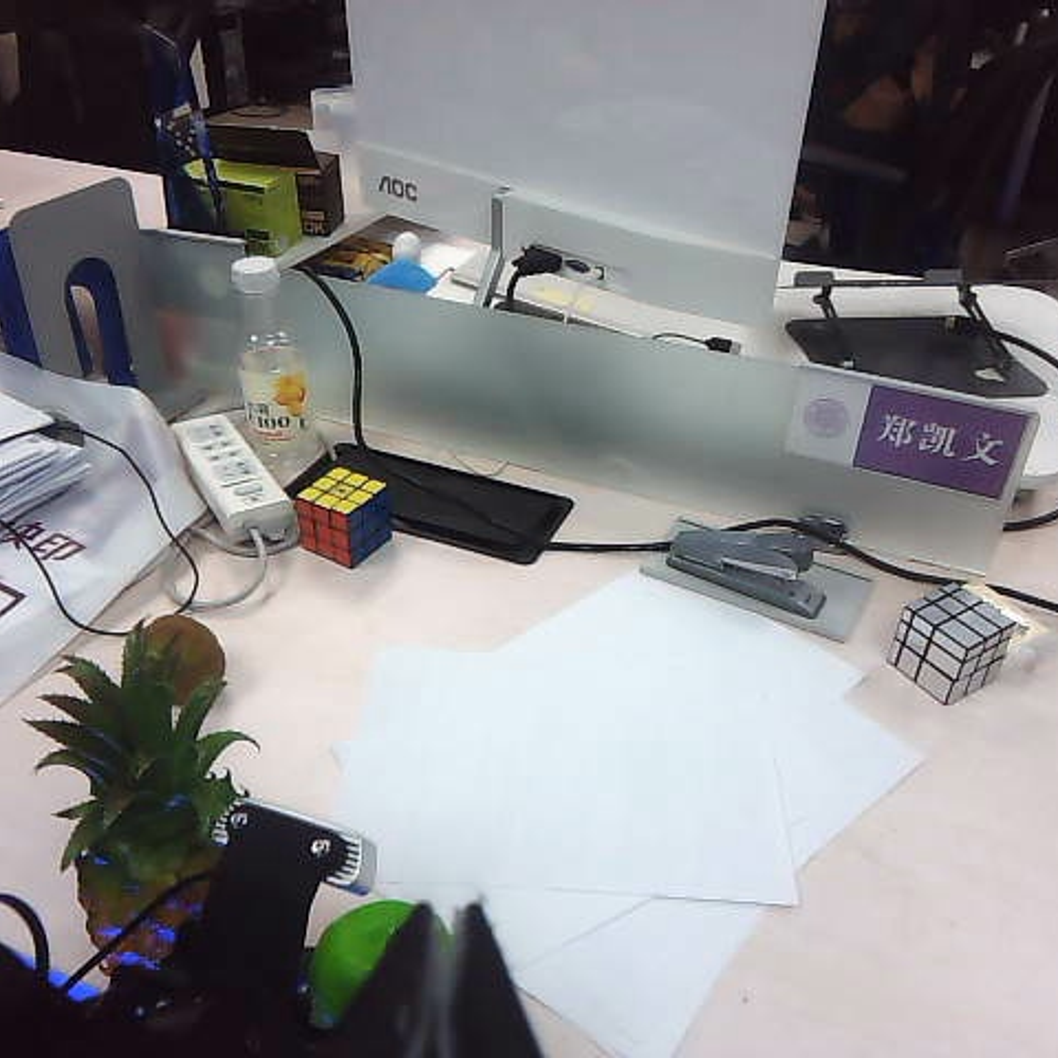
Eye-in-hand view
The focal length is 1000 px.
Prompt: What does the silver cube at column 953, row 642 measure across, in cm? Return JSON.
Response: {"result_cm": 8.7}

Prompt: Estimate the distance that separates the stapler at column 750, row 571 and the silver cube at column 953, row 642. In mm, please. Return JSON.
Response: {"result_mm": 177}

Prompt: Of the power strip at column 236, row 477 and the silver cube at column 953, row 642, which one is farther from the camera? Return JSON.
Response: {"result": "power strip"}

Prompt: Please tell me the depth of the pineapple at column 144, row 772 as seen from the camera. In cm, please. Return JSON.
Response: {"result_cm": 45.5}

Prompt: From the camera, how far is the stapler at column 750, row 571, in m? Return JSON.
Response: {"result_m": 0.854}

